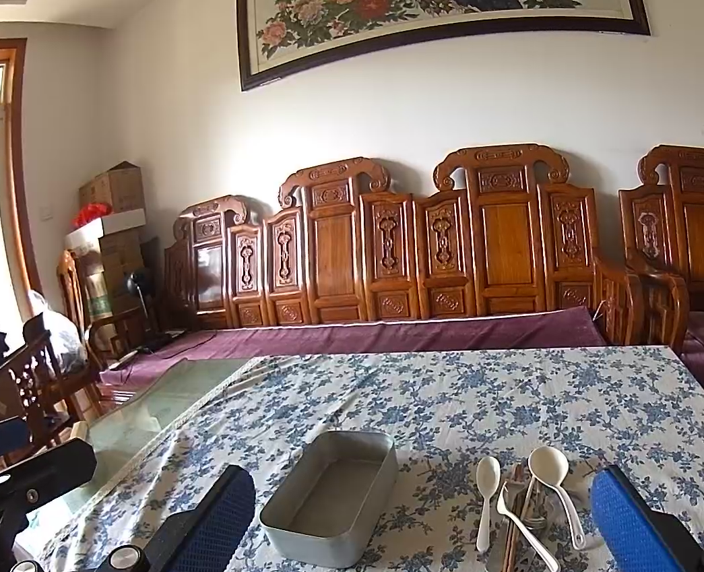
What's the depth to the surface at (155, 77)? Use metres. Approx. 2.054 metres
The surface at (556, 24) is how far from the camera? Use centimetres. Approx. 127.3 centimetres
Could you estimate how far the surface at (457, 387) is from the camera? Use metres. Approx. 0.763 metres
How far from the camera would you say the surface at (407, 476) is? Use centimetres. Approx. 52.9 centimetres
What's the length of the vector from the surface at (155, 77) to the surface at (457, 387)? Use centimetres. Approx. 240.7 centimetres
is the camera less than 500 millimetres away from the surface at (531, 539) Yes
